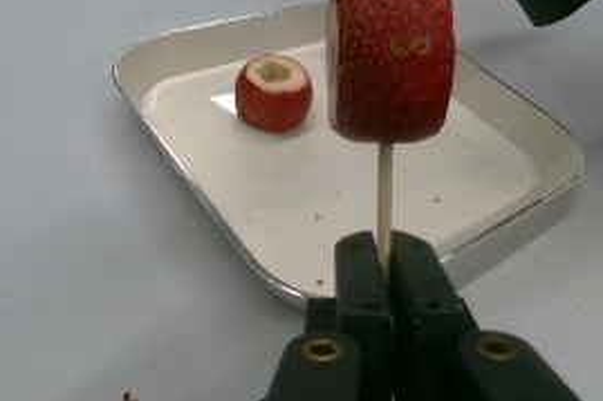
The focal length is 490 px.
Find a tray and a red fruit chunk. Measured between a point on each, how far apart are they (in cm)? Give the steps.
Tray: pixel (283, 184), depth ≈ 18.0 cm
Red fruit chunk: pixel (272, 84), depth ≈ 18.6 cm
Difference in the image plane ≈ 4.0 cm
Depth difference = 18.6 − 18.0 = 0.6 cm
Total distance = √(difference in the image plane² + depth difference²) = √(4.0² + 0.6²) = 4.0 cm
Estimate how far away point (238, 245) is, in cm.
13.9
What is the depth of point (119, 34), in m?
0.232
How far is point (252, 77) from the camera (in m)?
0.185
